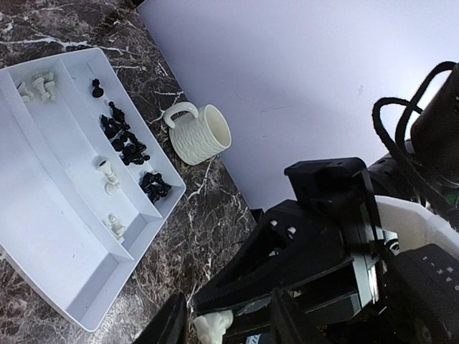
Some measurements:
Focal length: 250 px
- the white two-compartment tray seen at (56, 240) lateral side vs the fingertips: left
- fingertips to the cream ribbed mug along approach axis: 35.7 cm
- the white two-compartment tray camera depth: 21.1 cm
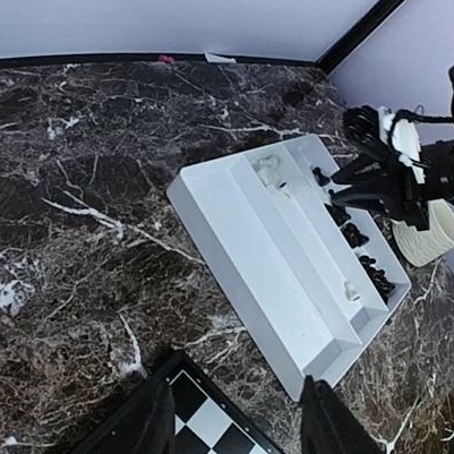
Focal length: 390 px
- the white tray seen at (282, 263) lateral side vs the fingertips: right
- fingertips to the white tray along approach axis: 30.3 cm
